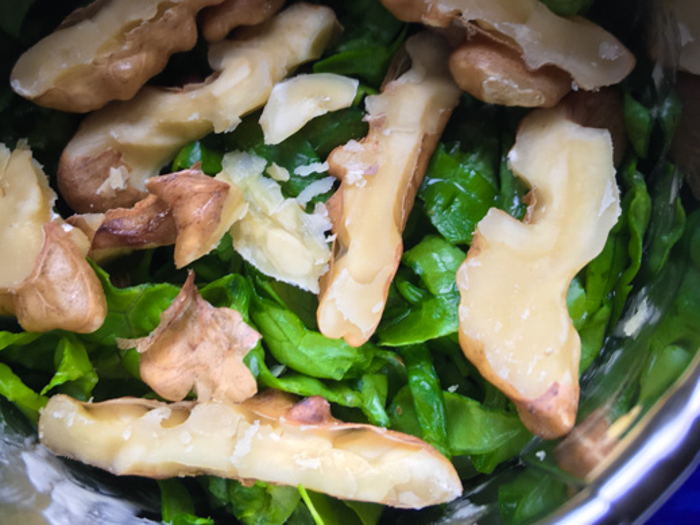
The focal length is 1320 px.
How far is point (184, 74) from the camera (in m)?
0.14
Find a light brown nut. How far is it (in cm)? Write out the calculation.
Pixel: (252, 444)
Edges: (42, 420), (455, 473)
Span in pixels = sqrt((455 - 42)^2 + (473 - 420)^2) = 416 px
Actual span: about 4.0 cm
Distance = focal length * actual span / span in pixels = 1320 * 4.0 / 416 = 12.7 cm
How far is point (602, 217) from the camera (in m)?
0.13
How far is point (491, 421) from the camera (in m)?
0.13
